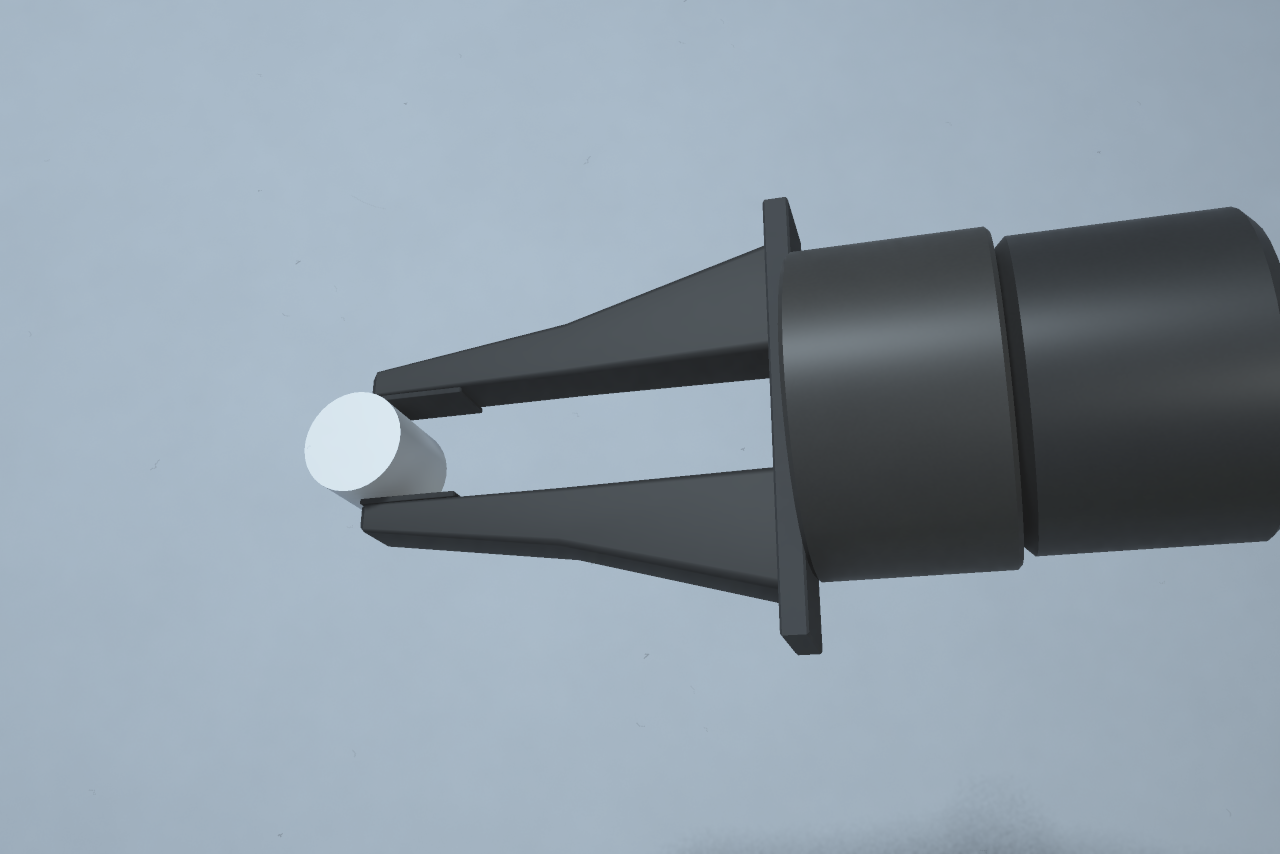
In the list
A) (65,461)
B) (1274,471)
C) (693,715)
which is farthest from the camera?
(65,461)

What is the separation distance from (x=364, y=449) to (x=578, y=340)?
0.186 ft

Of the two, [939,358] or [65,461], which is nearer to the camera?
[939,358]

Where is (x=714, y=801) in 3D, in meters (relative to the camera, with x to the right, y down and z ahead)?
(0.032, 0.160, 0.515)

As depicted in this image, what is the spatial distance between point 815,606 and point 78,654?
401 mm

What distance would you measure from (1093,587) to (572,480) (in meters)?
0.248

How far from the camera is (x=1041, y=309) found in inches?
9.03

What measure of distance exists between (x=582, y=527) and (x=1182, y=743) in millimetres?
383

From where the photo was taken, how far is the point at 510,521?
274mm

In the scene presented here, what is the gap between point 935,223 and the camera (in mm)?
635

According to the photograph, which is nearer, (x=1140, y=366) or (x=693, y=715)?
(x=1140, y=366)

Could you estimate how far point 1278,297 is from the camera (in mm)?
218

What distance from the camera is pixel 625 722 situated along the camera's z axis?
0.527 metres

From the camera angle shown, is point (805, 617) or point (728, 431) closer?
point (805, 617)

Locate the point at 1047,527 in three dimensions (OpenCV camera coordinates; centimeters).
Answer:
(8.0, 2.0, 23.8)

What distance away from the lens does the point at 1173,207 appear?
2.110 feet

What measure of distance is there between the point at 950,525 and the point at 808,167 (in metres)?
0.440

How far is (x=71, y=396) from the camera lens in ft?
1.904

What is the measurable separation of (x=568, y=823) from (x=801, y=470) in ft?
1.059

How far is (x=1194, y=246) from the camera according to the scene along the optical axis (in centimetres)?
22.9

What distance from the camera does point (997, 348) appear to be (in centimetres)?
22.6

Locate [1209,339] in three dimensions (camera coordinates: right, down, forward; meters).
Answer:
(0.104, -0.016, 0.219)

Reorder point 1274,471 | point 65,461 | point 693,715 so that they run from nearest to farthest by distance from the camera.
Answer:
point 1274,471 → point 693,715 → point 65,461
